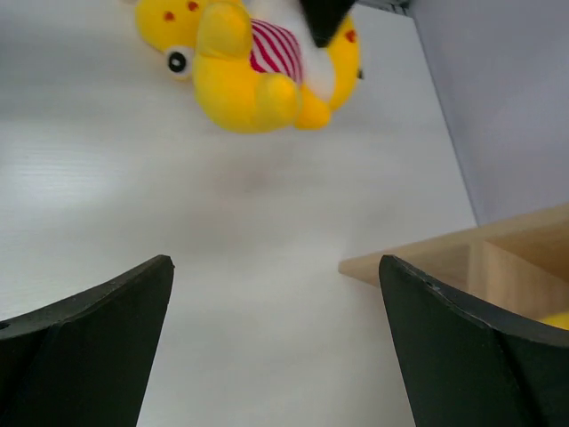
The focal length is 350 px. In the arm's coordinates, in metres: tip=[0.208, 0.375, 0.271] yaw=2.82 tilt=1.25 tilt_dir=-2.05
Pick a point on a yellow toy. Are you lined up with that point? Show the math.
Yellow toy: pixel (252, 84)
Going straight down, the gripper lands at: (171, 308)
Error right in the picture ≈ 0.005 m
Error up in the picture ≈ 0.137 m
Picture right, in the arm's axes = (cos(yaw), sin(yaw)) = (cos(2.82), sin(2.82)) = (-0.949, 0.316)
Picture up, in the arm's axes = (-sin(yaw), cos(yaw)) = (-0.316, -0.949)
Move = error right · picture right + error up · picture up = 0.005 · (-0.949, 0.316) + 0.137 · (-0.316, -0.949) = (-0.048, -0.128) m
Target = tip + move = (0.208, 0.375) + (-0.048, -0.128) = (0.160, 0.247) m
Length of the move = √((-0.048)² + (-0.128)²) = 0.137 m
Lined up (within 0.02 m)? 0.137 ≥ 0.02, so no
